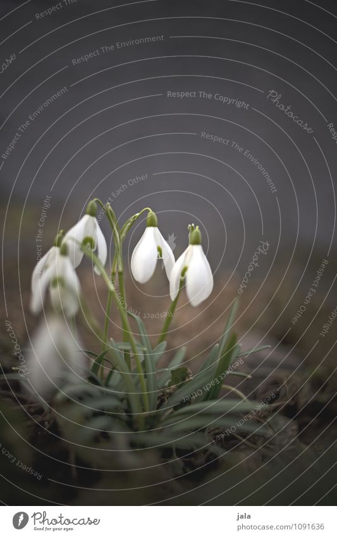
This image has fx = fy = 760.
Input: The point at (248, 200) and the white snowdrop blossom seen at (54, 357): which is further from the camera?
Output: The point at (248, 200) lies farther out.
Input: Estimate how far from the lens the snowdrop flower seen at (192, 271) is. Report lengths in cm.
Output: 28.0 centimeters, roughly.
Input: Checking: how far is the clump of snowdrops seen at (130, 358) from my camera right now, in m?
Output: It's 0.307 meters away.
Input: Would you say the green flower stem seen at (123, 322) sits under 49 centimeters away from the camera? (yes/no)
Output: yes
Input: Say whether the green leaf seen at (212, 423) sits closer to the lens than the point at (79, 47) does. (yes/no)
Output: yes
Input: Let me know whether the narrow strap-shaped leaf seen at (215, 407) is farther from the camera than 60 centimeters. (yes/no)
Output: no
